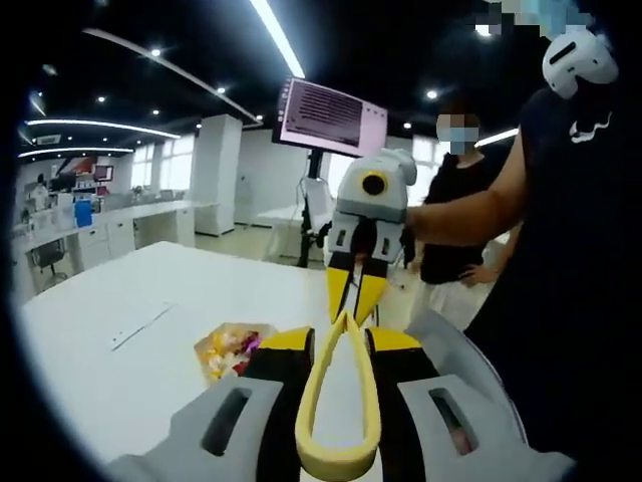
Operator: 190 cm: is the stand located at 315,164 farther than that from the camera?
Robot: No.
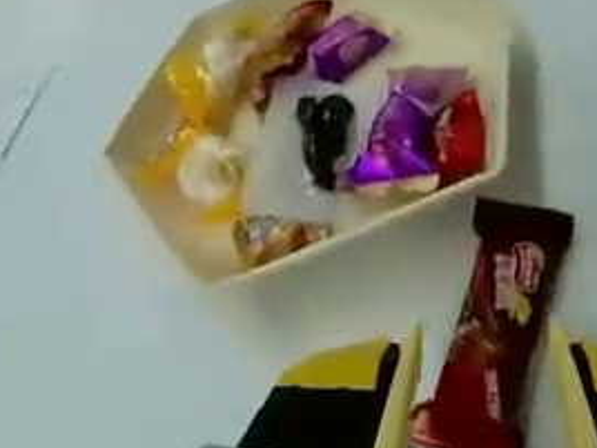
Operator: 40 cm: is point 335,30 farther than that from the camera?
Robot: No.
